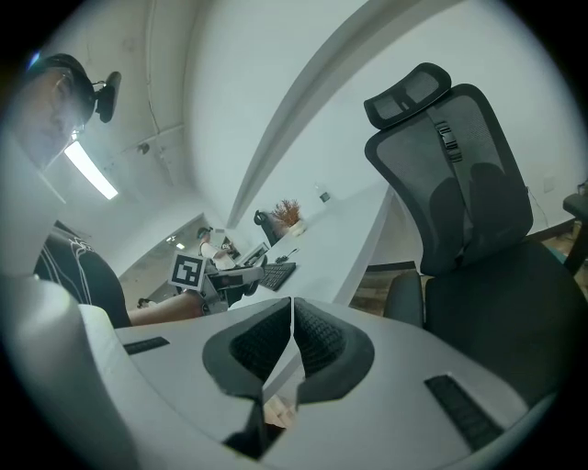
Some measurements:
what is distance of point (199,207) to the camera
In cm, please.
The depth is 291.6 cm.
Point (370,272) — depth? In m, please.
Its depth is about 1.195 m.
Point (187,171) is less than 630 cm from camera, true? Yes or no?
Yes
